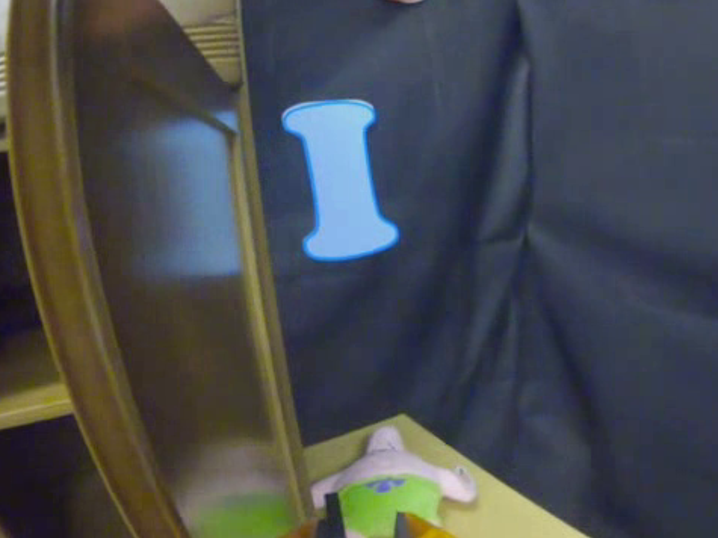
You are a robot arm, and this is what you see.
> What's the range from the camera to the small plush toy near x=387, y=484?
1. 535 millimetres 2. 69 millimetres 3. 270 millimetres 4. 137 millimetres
1
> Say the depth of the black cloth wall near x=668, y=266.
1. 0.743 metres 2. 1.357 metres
1
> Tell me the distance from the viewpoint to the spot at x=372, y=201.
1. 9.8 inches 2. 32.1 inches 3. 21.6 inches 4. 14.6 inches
2
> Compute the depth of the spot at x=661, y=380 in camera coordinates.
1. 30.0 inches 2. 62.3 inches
1
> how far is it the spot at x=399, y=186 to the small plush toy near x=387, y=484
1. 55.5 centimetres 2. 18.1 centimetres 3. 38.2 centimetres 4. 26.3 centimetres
1
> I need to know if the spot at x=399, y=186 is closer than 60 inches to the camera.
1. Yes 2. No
1
